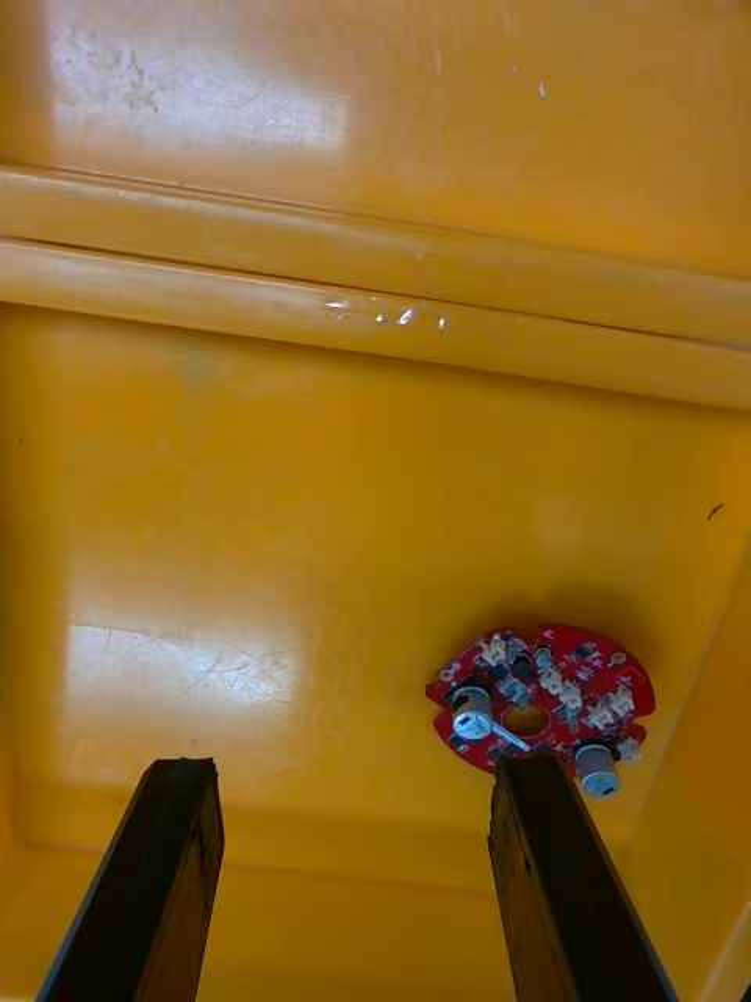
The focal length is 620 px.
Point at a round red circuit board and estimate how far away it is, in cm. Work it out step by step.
Location: (578, 686)
Endpoints: (431, 699), (654, 699)
Apparent span = 654 − 431 = 223 px
Actual span ≈ 9.2 cm
Distance = focal length × actual span / apparent span = 620 × 9.2 / 223 = 25.6 cm
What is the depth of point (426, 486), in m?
0.24
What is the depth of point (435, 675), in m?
0.27
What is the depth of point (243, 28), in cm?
18.7
